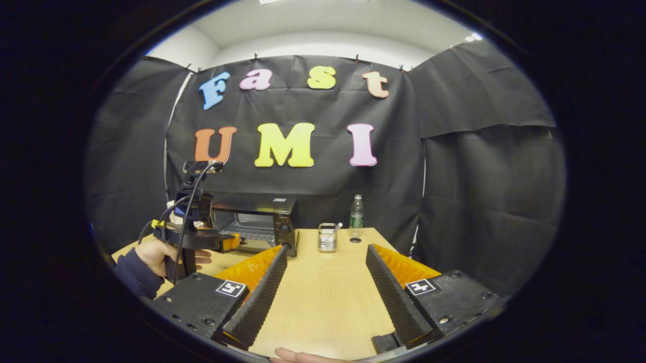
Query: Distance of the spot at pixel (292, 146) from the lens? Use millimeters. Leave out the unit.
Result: 927
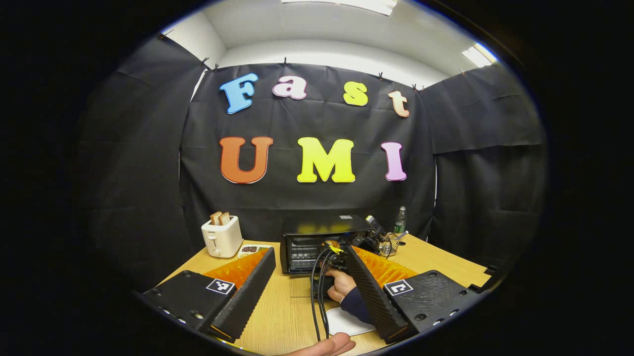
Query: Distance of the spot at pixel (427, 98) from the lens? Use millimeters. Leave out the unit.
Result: 873
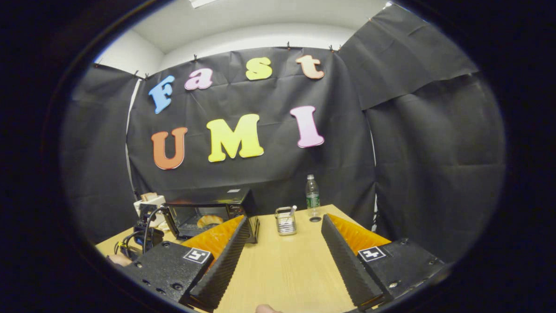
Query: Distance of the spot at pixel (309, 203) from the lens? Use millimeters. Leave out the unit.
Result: 663
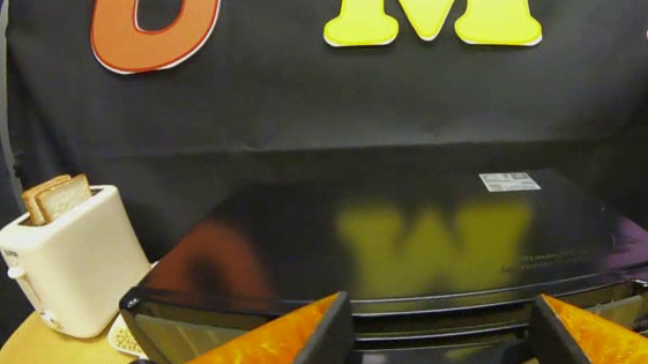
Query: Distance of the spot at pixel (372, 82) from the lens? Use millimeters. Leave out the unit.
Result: 486
